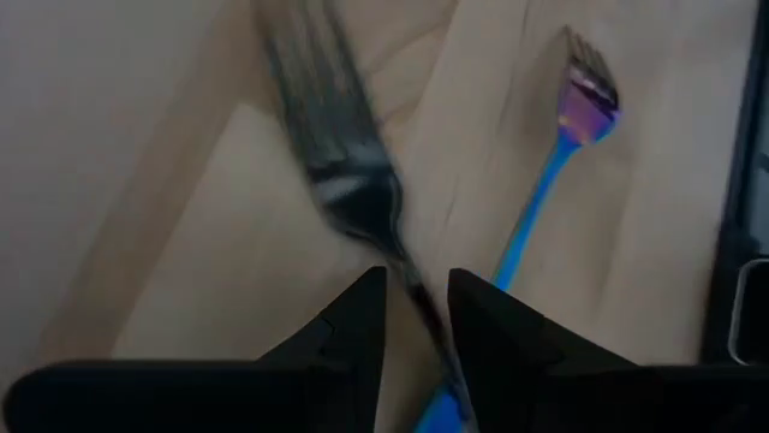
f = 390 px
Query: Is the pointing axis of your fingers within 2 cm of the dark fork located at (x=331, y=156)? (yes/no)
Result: no
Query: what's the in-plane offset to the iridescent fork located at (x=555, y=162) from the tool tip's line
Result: right by 5.0 cm / up by 2.7 cm
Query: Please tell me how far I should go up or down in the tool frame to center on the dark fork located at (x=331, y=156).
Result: up by 3.5 cm
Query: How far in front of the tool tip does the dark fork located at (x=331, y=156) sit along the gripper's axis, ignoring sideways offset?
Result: 0.9 cm
